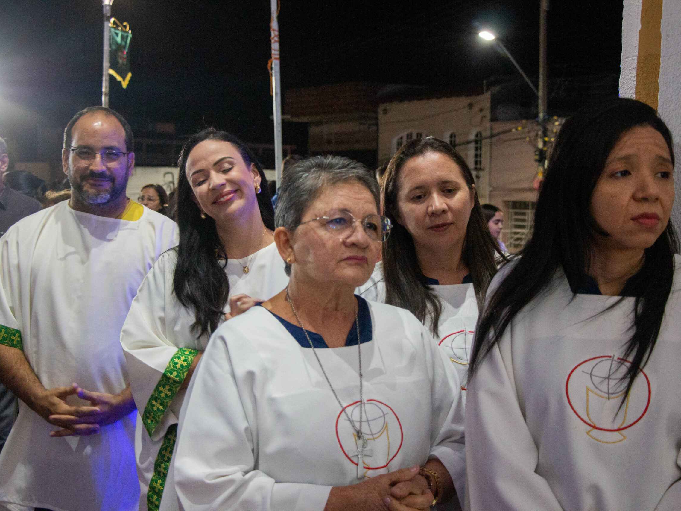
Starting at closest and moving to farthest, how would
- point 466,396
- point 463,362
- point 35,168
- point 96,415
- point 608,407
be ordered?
point 608,407, point 466,396, point 463,362, point 96,415, point 35,168

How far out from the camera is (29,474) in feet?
9.44

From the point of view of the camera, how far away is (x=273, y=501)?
1.62 meters

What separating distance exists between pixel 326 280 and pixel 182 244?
111 centimetres

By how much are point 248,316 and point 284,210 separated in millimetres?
363

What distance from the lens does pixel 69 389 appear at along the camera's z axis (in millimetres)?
2761

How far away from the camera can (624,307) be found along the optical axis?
64.9 inches

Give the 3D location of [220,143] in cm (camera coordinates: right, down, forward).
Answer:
(-55, -51, 270)

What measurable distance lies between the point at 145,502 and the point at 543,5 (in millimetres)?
13144

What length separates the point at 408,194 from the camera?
2.50m

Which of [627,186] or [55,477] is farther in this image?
[55,477]

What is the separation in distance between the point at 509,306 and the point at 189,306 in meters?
1.36

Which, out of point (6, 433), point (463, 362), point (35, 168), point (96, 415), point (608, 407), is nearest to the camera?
point (608, 407)

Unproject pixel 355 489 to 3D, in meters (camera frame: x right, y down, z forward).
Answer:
(0.04, 0.65, 1.67)

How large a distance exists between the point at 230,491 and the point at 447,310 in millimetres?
1181

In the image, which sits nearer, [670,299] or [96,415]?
[670,299]

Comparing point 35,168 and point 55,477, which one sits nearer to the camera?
point 55,477

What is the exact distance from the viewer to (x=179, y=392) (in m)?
2.46

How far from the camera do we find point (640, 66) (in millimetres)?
2383

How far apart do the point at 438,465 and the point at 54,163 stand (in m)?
22.0

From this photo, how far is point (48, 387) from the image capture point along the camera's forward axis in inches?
113

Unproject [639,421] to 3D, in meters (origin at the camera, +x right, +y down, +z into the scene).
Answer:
(0.76, 0.42, 1.55)

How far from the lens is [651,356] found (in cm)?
158
